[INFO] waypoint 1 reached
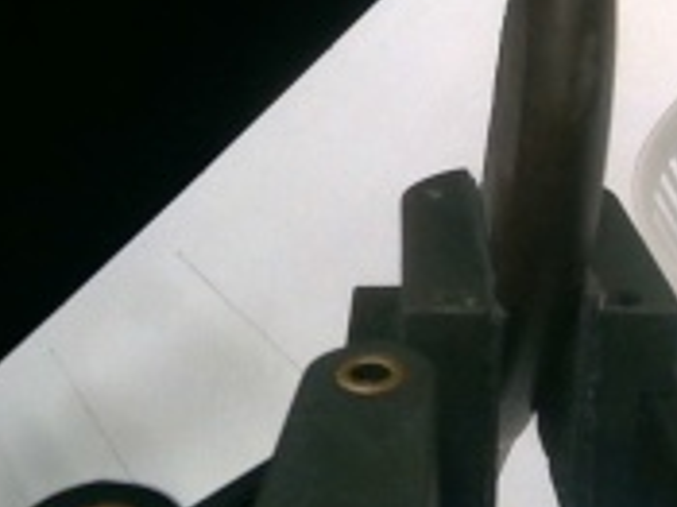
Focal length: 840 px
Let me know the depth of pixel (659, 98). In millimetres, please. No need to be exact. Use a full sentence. Along the camera's viewing axis, pixel (659, 98) is 389 millimetres out.
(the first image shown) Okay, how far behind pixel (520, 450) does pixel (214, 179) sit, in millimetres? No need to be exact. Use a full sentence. Seen from the camera, pixel (214, 179) lies further off than pixel (520, 450) by about 242 millimetres.
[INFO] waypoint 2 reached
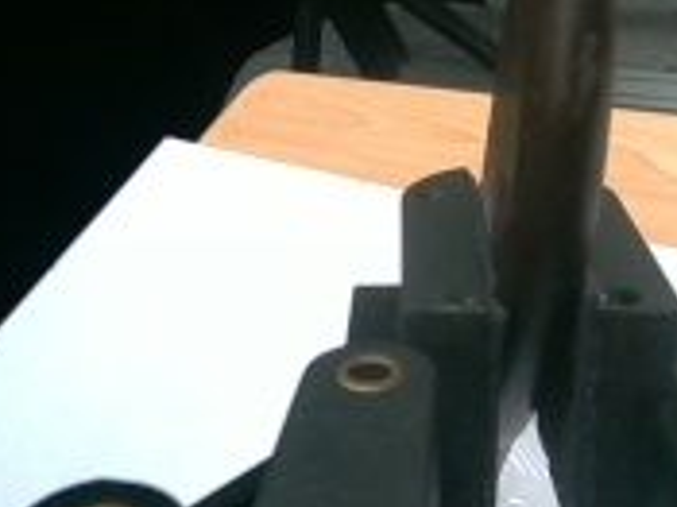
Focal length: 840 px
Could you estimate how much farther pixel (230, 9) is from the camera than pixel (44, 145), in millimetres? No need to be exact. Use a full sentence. Relative to pixel (44, 145), pixel (230, 9) is further back by 203 millimetres.
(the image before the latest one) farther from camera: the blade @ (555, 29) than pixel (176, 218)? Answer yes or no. No.
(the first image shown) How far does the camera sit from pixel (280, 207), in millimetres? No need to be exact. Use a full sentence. Looking through the camera, pixel (280, 207) is about 503 millimetres away.
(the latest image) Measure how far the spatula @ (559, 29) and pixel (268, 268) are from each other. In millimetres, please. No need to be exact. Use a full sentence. Taking depth into account, the spatula @ (559, 29) and pixel (268, 268) are 422 millimetres apart.
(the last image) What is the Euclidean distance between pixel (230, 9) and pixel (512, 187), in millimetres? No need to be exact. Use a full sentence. The distance of pixel (230, 9) from pixel (512, 187) is about 1348 millimetres.
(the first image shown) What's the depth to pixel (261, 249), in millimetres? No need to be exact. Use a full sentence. Looking through the camera, pixel (261, 249) is about 489 millimetres away.
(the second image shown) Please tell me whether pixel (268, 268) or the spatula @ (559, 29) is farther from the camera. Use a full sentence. Given pixel (268, 268) and the spatula @ (559, 29), the farther one from the lens is pixel (268, 268).
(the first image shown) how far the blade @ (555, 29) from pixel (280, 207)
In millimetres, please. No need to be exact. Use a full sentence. The Euclidean distance from the blade @ (555, 29) to pixel (280, 207) measures 435 millimetres.
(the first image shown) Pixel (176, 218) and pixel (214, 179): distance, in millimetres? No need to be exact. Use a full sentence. The straight-line distance between pixel (176, 218) and pixel (214, 179) is 35 millimetres.
